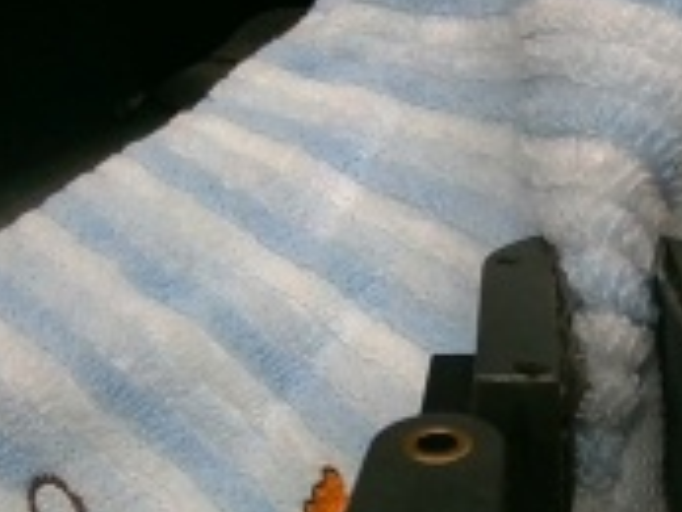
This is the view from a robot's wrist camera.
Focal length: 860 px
pixel (x=553, y=120) distance to camera (cm)	12
depth margin pixel (x=234, y=198) over pixel (x=593, y=309) (cm)	6
pixel (x=277, y=506) depth from viewpoint (cm)	11
distance from camera to pixel (x=648, y=387) (cm)	9
